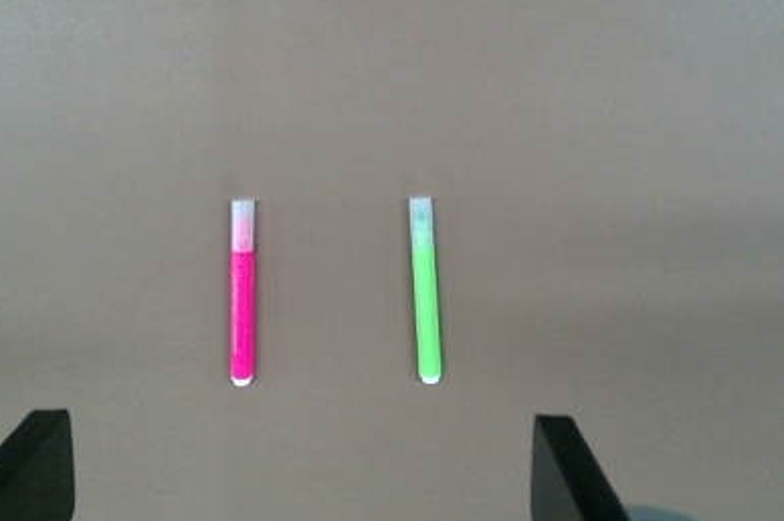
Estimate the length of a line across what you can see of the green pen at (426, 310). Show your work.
True size ≈ 13.1 cm
Edges: (420, 198), (430, 382)
Size in pixels = √((430 - 420)² + (382 - 198)²) = 184 px
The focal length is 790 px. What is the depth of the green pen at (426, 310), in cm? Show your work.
Distance from the camera = focal length × true size / size in pixels = 790 × 13.1 / 184 = 56.2 cm
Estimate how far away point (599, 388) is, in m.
0.560
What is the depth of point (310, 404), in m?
0.562
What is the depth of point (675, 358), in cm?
55.8
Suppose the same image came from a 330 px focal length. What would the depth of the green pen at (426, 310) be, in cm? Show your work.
Distance from the camera = focal length × true size / size in pixels = 330 × 13.1 / 184 = 23.5 cm
